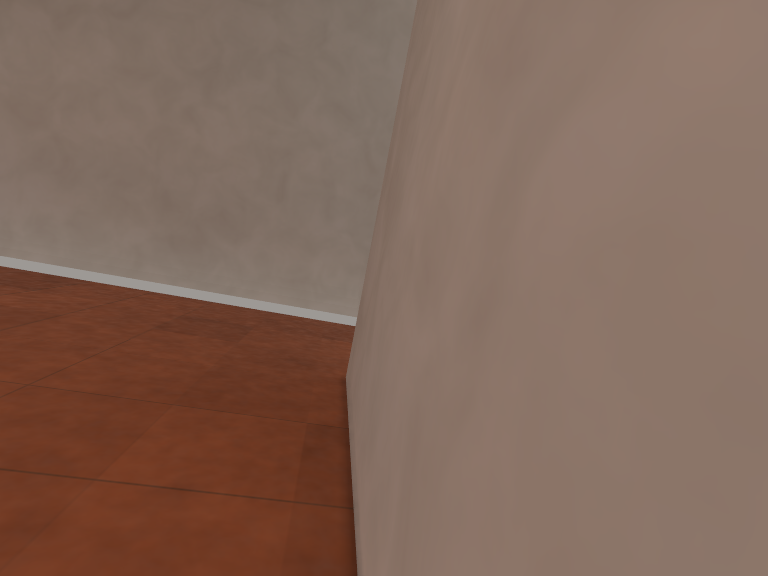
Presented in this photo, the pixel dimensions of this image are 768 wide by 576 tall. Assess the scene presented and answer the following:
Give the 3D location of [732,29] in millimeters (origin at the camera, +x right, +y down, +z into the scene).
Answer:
(165, -123, 195)

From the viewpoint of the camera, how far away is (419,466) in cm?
56.7

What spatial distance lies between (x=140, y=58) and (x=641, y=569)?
476.2cm

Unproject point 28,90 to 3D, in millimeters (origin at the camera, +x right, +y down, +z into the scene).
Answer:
(-3155, -1753, 3639)

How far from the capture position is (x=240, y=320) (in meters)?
3.018

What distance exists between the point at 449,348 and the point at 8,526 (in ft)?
3.171

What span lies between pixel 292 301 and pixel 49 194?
93.81 inches

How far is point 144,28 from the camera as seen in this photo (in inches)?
145.32

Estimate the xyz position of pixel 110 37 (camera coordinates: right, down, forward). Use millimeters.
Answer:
(-2447, -2241, 3668)

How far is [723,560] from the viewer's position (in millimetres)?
156

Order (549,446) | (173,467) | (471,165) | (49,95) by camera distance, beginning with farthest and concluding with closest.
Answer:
(49,95)
(173,467)
(471,165)
(549,446)

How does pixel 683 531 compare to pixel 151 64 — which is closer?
pixel 683 531

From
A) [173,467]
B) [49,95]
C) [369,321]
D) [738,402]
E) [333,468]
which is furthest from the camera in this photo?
[49,95]

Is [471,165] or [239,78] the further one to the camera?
[239,78]

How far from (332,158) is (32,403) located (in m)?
3.200

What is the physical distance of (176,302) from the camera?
3211 mm

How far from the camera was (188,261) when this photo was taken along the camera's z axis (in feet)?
12.908

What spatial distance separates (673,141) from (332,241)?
3.924 m

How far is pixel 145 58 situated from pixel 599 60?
14.924 ft

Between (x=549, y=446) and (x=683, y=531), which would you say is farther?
(x=549, y=446)

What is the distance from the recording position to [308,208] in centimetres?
400.9

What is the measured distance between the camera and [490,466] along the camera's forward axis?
1.175ft

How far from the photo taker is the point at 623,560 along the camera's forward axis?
201 millimetres
